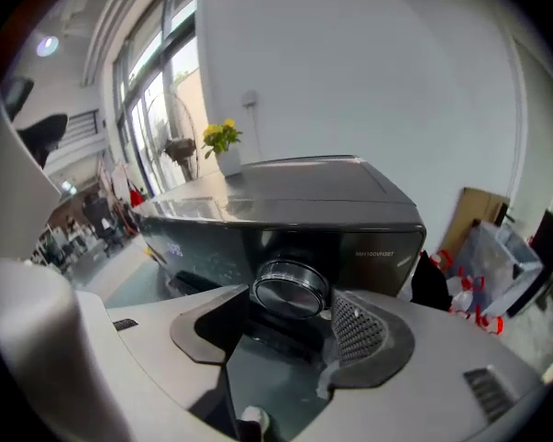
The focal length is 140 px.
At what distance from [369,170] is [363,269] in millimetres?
183

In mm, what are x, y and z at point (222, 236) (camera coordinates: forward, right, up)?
(124, -50, -14)

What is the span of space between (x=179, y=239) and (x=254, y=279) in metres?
0.110

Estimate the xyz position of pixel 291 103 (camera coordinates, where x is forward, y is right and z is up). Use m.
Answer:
(0.625, 0.072, 0.654)

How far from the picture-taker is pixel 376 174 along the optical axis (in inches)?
6.58

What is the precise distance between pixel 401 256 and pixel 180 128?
76.17 inches

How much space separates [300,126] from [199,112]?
41.98 inches

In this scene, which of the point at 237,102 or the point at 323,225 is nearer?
the point at 323,225

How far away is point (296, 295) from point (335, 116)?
826 millimetres

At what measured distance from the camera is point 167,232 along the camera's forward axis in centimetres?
15.6

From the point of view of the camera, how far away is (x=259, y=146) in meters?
0.829

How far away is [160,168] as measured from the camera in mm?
1769

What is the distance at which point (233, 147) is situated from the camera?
0.346 m

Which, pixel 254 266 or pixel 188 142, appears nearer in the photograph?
pixel 254 266

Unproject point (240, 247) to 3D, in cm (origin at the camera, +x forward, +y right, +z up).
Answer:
(11.9, -3.2, -2.3)

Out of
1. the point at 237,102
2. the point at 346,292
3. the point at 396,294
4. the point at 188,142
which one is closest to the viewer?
the point at 346,292

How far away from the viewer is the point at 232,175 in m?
0.357

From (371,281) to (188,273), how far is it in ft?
0.671

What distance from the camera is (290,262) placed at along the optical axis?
3.98 inches

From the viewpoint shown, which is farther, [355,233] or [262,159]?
[262,159]

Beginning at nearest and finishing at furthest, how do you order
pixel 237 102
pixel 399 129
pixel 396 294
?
pixel 396 294
pixel 399 129
pixel 237 102

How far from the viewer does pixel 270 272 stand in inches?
4.36

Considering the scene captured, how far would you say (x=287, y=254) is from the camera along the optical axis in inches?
4.17
